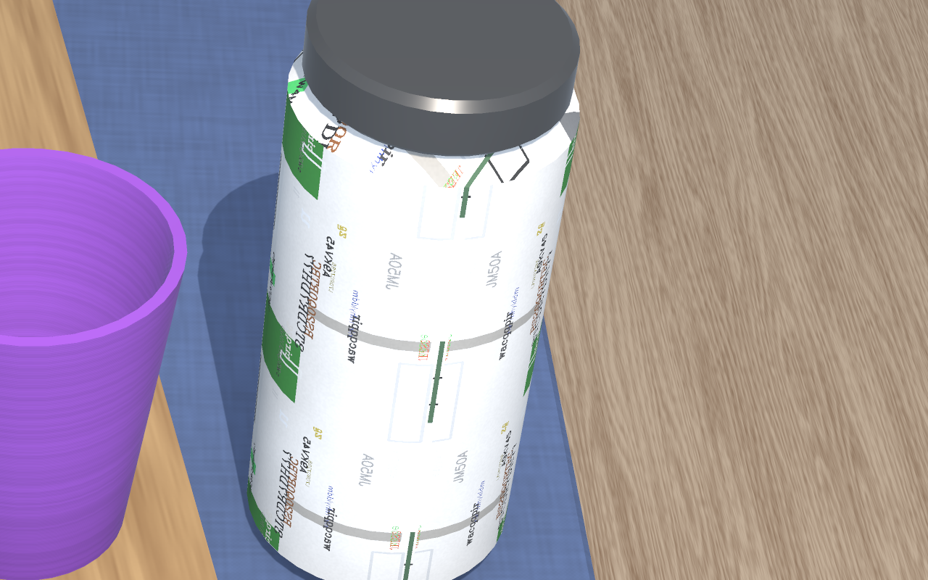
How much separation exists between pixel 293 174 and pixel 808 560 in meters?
1.419

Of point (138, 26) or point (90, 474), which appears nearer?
point (90, 474)

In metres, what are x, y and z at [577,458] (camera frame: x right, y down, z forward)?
(0.085, 0.126, 2.039)

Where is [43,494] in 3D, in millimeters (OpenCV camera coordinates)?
(-99, 48, 646)

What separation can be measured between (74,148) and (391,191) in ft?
0.758

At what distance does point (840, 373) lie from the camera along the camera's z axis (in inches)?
84.75

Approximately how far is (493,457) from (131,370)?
9.2 centimetres

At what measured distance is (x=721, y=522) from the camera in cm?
200.6

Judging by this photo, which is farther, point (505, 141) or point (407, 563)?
point (407, 563)

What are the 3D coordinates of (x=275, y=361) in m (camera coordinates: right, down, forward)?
(-0.045, 0.017, 0.650)

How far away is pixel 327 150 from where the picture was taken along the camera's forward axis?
599 millimetres

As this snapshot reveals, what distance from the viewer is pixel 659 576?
76.99 inches

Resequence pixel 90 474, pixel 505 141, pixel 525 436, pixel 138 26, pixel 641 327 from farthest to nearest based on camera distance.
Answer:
pixel 641 327
pixel 138 26
pixel 525 436
pixel 90 474
pixel 505 141

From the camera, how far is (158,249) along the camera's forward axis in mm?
652

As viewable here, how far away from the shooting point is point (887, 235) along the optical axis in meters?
2.297

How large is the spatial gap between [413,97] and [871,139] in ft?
6.092

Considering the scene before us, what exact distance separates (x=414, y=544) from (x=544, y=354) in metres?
0.110

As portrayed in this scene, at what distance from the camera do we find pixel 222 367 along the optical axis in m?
0.738

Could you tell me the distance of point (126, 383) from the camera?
0.632 metres

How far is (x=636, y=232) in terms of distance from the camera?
2.259 meters

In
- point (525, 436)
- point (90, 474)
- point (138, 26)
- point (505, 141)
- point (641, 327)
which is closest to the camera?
point (505, 141)

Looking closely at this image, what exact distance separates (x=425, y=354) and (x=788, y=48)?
191.0cm
